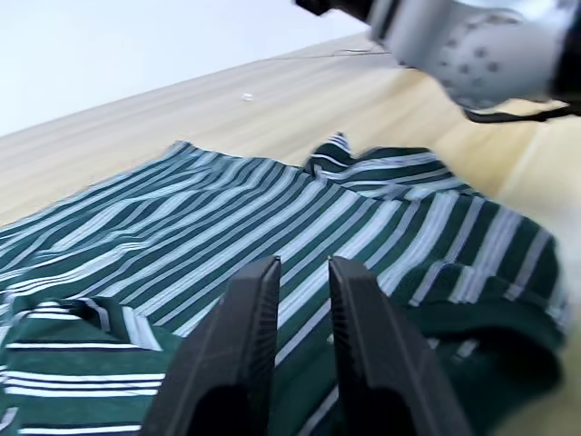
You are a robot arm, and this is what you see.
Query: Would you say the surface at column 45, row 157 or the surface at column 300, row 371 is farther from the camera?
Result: surface at column 45, row 157
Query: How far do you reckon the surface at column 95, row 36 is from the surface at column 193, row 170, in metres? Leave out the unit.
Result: 0.564
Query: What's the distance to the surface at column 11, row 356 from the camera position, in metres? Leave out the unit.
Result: 0.145
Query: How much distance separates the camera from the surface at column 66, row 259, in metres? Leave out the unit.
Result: 0.212
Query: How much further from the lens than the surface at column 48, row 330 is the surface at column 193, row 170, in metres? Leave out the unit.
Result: 0.157
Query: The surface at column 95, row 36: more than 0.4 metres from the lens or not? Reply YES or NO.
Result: YES
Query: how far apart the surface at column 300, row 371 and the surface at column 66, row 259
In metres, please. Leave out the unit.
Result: 0.201
